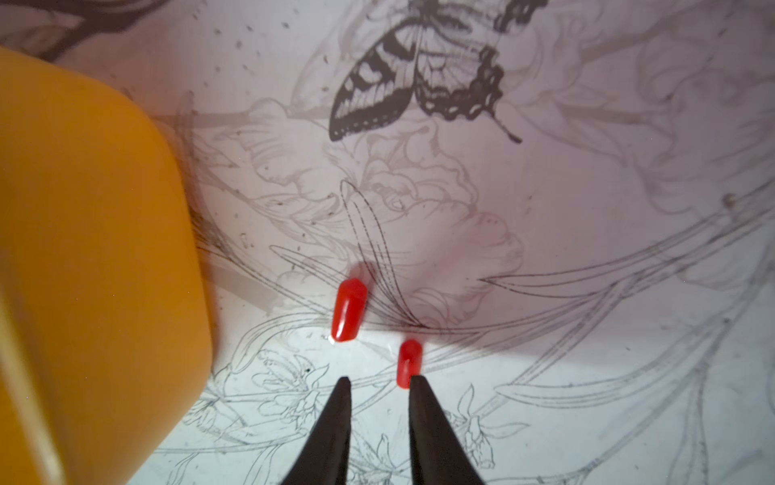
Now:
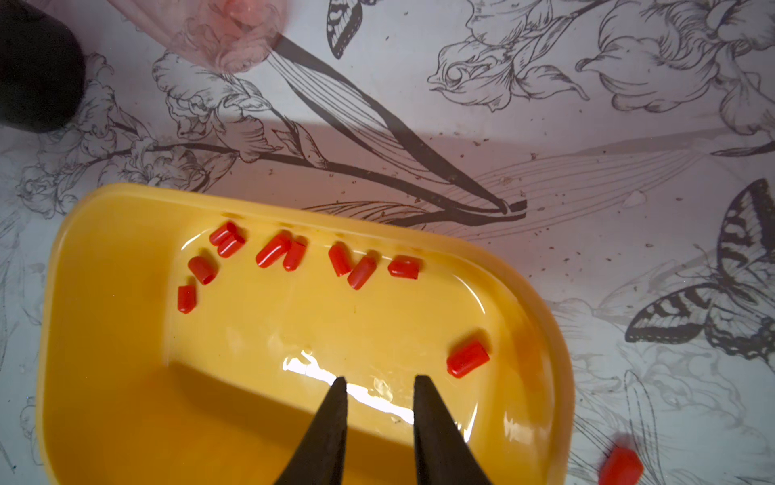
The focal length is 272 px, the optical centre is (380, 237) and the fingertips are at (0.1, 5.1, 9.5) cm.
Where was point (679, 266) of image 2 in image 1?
[369, 4]
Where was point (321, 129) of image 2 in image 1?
out of view
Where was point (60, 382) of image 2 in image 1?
out of view
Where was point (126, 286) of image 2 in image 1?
out of view
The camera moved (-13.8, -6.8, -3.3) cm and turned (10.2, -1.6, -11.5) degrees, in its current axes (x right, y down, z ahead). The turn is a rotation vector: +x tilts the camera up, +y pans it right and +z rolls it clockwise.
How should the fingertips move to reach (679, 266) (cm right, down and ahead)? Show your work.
Same point in image 1: (369, 4)
Lens distortion: small
Corrected for the turn = (369, 4) rotated by (-10.2, 1.6, 11.5) degrees = (414, 80)
Disparity in x = 414 - 679 = -265 px
Pixels from centre = 414 - 380 = 34 px
Depth = (focal length * move right - pixels from centre * move ahead) / disparity = (272 * (-13.8) - 34 * (-3.3)) / (-265) = (-3753.6 - (-112.2)) / (-265) = -3641.4 / (-265) = 13.7 cm
Right of the camera: about 15.1 cm
Down from the camera: about 1.3 cm
From the fingertips = (right, down, depth) - fingertips = (15.1, 1.3, 13.7) - (0.1, 5.1, 9.5) = (15.0, -3.8, 4.2) cm
Would the fingertips close on that exact spot? no
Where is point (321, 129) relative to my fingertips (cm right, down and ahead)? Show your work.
Same point in image 1: out of view, so can't triangulate
Estimated depth: about 17.8 cm
Right of the camera: about -3.9 cm
Down from the camera: about -6.6 cm
From the fingertips = (right, down, depth) - fingertips = (-3.9, -6.6, 17.8) - (0.1, 5.1, 9.5) = (-4.0, -11.7, 8.3) cm
Would the fingertips close on that exact spot? no
